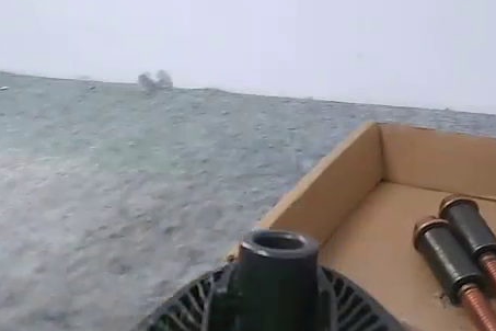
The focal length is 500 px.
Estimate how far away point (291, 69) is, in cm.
47.1
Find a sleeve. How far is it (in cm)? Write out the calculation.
Pixel: (273, 327)
Edge pixels: (234, 312), (317, 316)
Size in the image = √((317 - 234)² + (316 - 312)²) = 83 px
Real size ≈ 1.9 cm
Depth = focal length × real size / size in the image = 500 × 1.9 / 83 = 11.4 cm
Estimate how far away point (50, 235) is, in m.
0.301
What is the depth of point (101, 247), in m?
0.289
